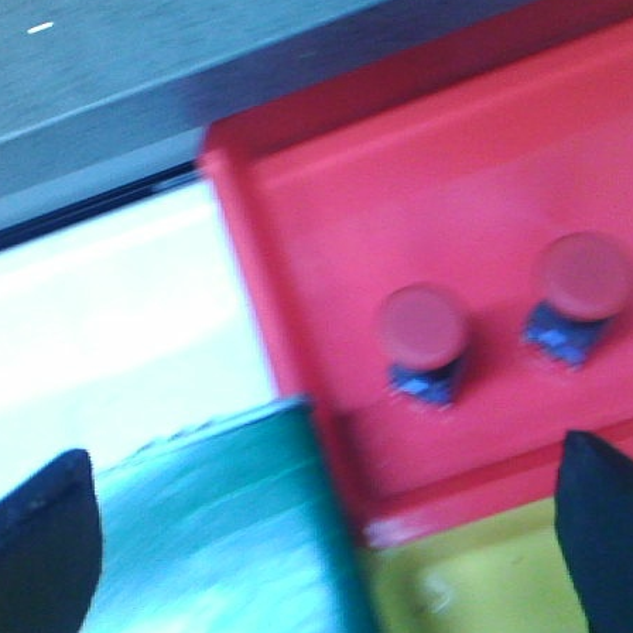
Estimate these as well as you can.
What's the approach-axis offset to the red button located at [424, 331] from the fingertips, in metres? Roughly 0.164 m.
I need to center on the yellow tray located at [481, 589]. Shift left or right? I'd say right.
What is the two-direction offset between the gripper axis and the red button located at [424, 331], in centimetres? Aligning the claw with the red button located at [424, 331] in the end effector's frame takes 3.8 cm right and 3.9 cm down.
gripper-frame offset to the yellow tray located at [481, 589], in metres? The gripper should go 0.069 m right, 0.161 m down and 0.154 m forward.
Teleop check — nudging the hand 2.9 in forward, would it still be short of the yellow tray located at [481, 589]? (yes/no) yes
